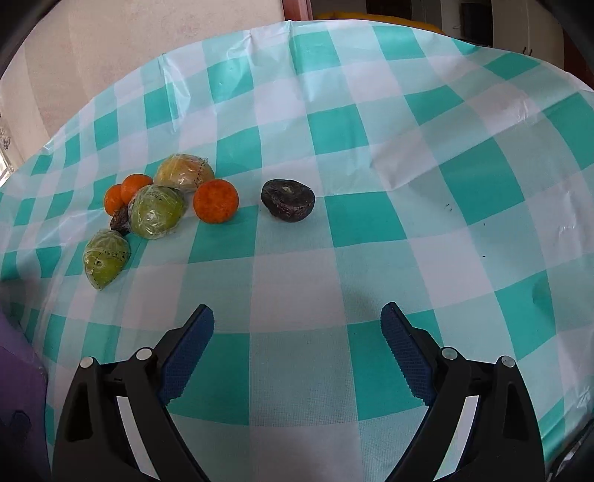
How far does the camera sit from the point at <180, 270> in cm? Answer: 16.3 cm
I want to know how far the point at <290, 308> is from the camera. In cm, please. Answer: 13.6 cm
What depth would a depth sensor at the camera report for the point at <389, 206> in cm? Answer: 17.9 cm
How far into the scene is the point at <457, 390>, counting from the camera in cm? Answer: 4.6 cm
How far does the point at <260, 167> lie from the point of view of this shot in cm? Answer: 23.1 cm
Need to know if the point at <433, 101> is further from the camera than the point at <235, 322>. Answer: yes
